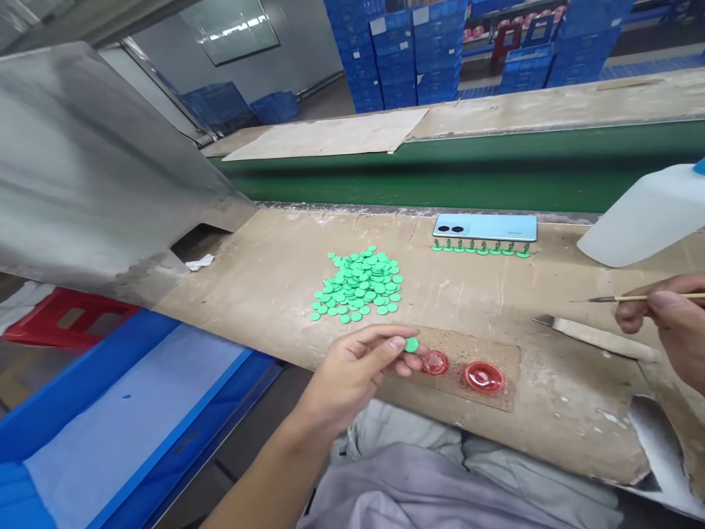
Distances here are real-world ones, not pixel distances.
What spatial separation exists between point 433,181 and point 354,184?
0.208 metres

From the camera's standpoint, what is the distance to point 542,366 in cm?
24.3

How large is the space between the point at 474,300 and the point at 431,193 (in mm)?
342

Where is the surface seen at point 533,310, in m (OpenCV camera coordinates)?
(0.242, 0.080, 0.284)

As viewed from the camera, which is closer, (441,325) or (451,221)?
(441,325)

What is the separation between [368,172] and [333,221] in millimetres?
255

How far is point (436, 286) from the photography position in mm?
349

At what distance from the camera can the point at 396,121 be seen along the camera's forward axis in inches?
33.59

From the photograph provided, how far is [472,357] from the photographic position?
0.267 metres

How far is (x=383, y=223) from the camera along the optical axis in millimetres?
479

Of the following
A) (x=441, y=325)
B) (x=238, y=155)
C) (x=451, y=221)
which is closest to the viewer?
(x=441, y=325)

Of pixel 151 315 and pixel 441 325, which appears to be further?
pixel 151 315

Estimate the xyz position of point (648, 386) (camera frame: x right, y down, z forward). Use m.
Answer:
(0.303, 0.164, 0.205)

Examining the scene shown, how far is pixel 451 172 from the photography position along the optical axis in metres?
0.543

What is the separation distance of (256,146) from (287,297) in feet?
3.504

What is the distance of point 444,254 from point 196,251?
0.628 m

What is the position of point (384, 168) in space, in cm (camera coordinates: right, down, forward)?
(9.3, -35.4, 63.8)

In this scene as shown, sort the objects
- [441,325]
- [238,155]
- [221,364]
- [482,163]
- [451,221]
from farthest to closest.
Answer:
[238,155] → [221,364] → [482,163] → [451,221] → [441,325]

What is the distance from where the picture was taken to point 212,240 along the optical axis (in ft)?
2.118

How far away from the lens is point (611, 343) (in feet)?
0.734

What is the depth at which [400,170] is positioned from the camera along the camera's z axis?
24.10 inches

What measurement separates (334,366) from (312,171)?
0.760 metres

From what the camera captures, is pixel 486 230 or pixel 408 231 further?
pixel 408 231
